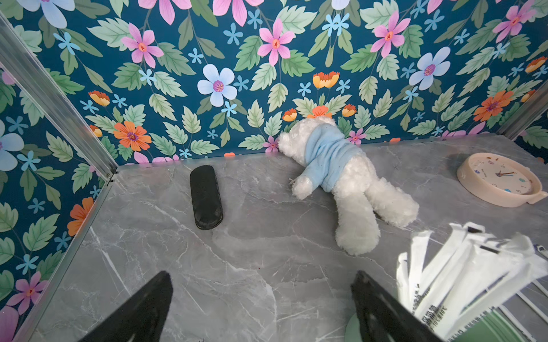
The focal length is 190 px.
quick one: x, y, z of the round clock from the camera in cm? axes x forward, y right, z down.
(42.9, 51.0, 0.8)
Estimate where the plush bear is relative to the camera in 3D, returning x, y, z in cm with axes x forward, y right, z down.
(37.4, 14.6, -0.5)
